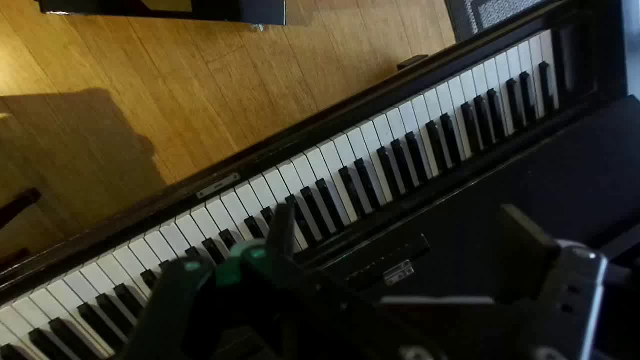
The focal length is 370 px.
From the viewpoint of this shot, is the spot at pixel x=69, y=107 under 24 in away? nope
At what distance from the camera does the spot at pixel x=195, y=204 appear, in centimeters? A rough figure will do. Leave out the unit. 54
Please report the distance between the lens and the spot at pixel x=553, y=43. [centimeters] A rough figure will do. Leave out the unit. 63
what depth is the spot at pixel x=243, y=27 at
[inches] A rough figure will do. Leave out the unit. 46
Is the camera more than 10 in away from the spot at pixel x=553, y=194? yep
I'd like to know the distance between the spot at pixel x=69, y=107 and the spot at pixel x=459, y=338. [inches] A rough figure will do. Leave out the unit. 51
